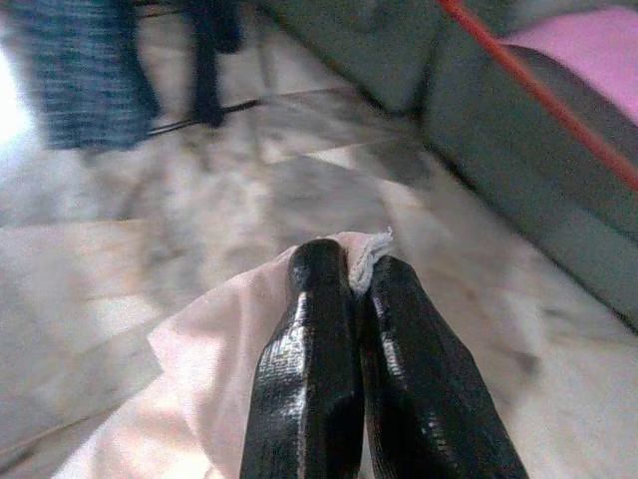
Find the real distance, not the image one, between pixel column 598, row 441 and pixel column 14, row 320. 46.9 inches
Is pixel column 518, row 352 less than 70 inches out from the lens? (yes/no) Yes
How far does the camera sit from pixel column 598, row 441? 31.3 inches
